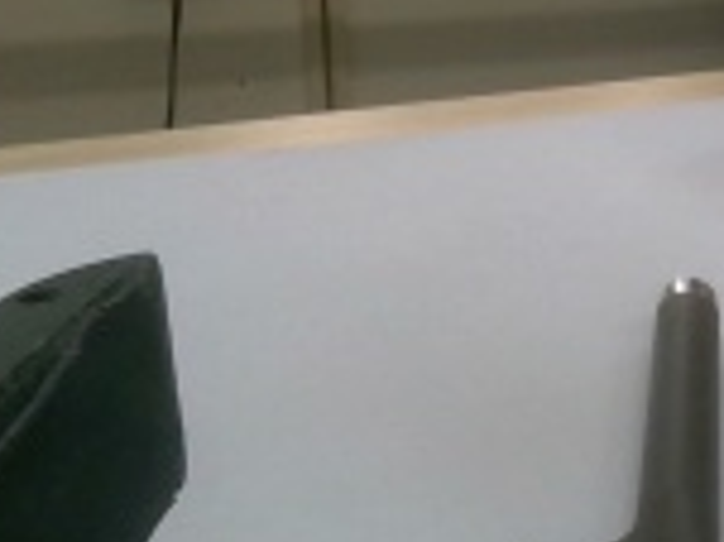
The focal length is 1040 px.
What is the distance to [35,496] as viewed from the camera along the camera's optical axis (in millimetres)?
75

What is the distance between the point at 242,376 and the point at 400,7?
1355 millimetres

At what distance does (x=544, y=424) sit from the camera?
27.6 cm

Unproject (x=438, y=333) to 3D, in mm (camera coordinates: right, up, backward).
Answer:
(25, -19, -321)

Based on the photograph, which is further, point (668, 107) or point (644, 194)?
point (668, 107)

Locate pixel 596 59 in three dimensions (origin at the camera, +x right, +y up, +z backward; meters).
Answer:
(0.400, 0.359, -1.718)

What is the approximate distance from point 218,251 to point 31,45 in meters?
1.167

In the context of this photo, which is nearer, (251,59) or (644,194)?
(644,194)

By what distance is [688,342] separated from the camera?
0.273 m

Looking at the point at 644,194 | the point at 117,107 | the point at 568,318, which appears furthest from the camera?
the point at 117,107

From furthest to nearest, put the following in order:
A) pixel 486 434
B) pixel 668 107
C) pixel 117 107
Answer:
1. pixel 117 107
2. pixel 668 107
3. pixel 486 434

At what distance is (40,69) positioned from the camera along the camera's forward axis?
57.58 inches

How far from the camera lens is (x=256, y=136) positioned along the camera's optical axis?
21.14 inches

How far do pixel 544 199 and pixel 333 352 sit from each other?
0.433 ft

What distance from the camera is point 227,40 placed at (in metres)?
1.515

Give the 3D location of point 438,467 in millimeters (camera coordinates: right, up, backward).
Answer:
(20, -49, -264)

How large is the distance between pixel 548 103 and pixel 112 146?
227 mm

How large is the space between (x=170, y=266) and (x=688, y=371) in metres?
0.185

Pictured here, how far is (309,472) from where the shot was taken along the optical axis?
0.266 metres

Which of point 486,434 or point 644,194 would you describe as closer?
point 486,434

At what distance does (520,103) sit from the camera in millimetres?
569

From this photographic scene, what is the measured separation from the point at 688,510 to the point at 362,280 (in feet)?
0.515

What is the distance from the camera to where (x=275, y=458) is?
0.273 meters
